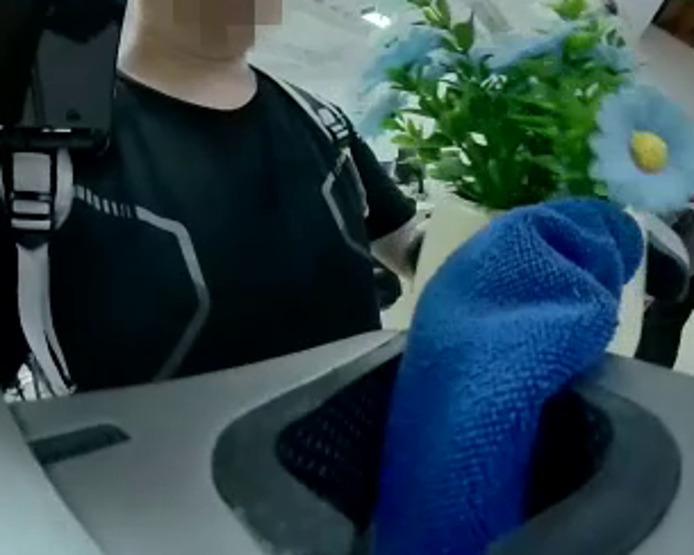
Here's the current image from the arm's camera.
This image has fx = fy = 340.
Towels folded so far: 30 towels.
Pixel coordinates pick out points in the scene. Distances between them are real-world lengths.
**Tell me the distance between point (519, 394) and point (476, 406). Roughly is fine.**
0.01 m

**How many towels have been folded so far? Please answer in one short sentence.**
So far, 30 towels have been folded.

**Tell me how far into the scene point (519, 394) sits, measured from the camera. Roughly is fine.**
0.08 m

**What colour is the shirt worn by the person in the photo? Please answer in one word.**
Black

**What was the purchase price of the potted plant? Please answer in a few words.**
The photo cannot show that.

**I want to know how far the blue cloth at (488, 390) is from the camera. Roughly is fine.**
0.08 m

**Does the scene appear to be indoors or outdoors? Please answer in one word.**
Indoors

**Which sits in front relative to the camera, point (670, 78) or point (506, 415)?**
point (506, 415)

